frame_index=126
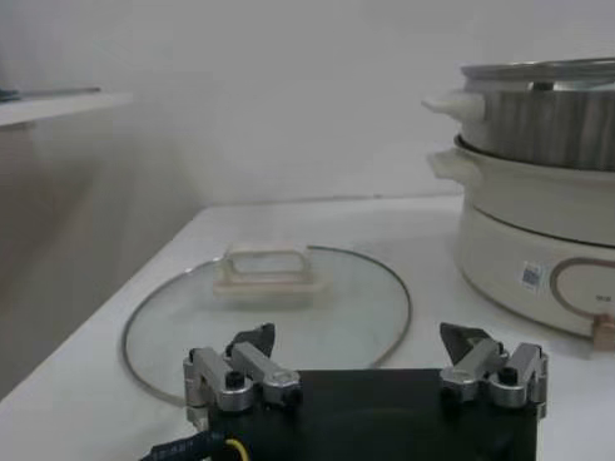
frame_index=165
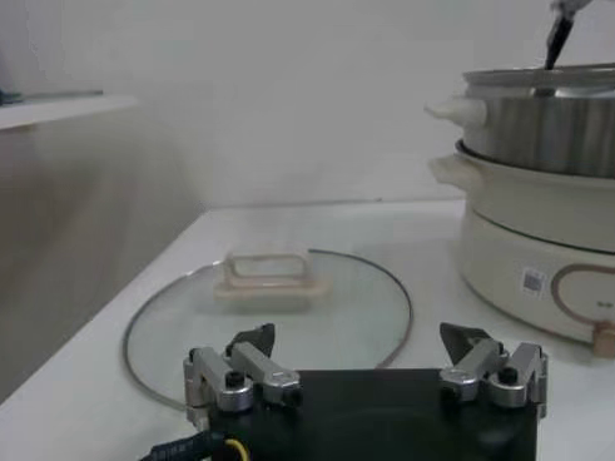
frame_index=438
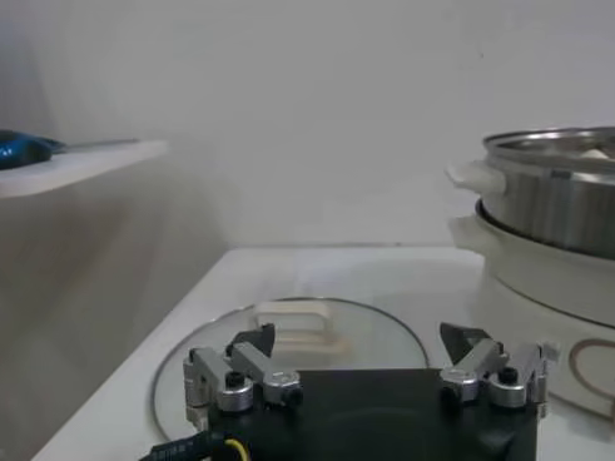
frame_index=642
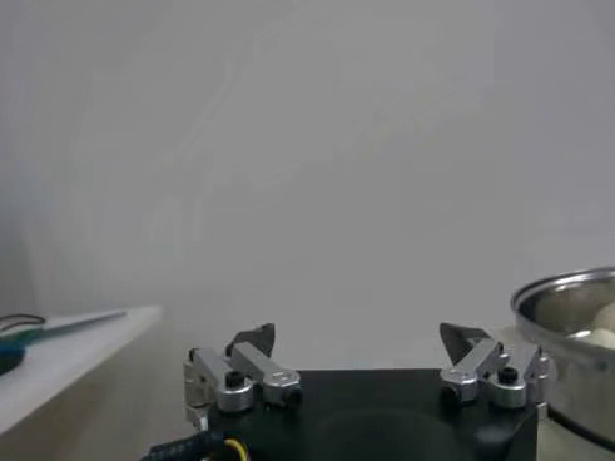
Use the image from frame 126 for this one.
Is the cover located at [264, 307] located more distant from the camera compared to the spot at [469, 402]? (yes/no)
yes
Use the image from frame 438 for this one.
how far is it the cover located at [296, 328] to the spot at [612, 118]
630 mm
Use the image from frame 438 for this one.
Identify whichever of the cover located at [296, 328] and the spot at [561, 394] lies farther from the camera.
the cover located at [296, 328]
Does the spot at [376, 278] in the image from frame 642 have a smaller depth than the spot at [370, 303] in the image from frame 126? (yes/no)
no
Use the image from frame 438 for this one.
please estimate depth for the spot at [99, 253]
843 mm
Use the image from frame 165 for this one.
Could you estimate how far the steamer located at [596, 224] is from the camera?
287 mm
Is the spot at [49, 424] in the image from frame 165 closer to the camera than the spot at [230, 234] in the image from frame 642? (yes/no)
yes
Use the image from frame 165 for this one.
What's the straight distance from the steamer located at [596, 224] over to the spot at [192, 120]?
632 mm
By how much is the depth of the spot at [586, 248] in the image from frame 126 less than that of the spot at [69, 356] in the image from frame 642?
140 mm
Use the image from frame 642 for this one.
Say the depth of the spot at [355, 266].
669 mm
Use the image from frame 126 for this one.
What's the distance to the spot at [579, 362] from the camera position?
305 mm
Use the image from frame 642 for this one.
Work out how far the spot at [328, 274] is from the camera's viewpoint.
674 mm
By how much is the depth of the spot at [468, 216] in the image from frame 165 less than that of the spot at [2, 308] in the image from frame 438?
503 mm
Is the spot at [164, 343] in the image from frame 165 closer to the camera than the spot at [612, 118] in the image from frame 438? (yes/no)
yes
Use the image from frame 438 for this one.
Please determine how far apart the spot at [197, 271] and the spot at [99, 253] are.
199 mm
